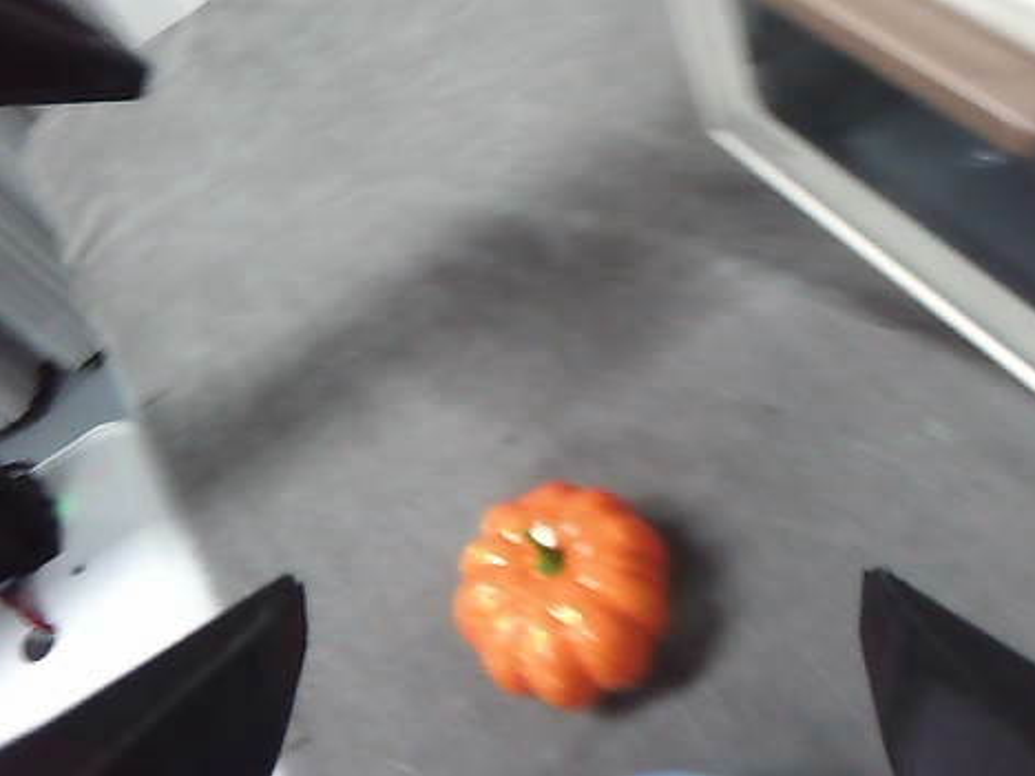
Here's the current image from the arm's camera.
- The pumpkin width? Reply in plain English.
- Edge to edge, the pumpkin spans 85 mm.
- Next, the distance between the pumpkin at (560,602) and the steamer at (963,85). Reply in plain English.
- The straight-line distance between the pumpkin and the steamer is 219 mm.
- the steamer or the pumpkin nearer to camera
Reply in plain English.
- Between the steamer and the pumpkin, the one closer to the camera is the steamer.
